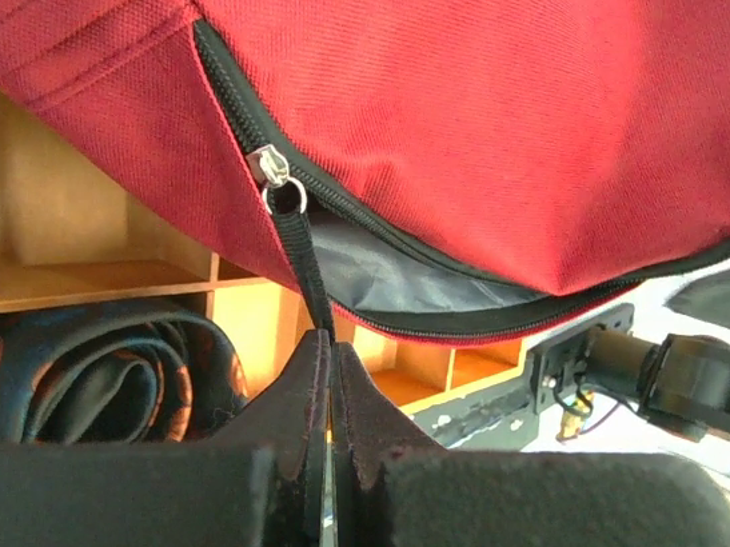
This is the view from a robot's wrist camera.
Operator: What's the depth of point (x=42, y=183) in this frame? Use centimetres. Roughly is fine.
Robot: 21 cm
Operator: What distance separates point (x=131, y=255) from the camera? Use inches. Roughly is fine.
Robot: 9 in
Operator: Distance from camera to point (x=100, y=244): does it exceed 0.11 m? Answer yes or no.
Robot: yes
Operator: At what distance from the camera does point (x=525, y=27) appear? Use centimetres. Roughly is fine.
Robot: 18 cm
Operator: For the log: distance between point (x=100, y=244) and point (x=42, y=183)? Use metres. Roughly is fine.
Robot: 0.03 m
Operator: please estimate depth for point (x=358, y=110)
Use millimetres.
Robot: 156 mm
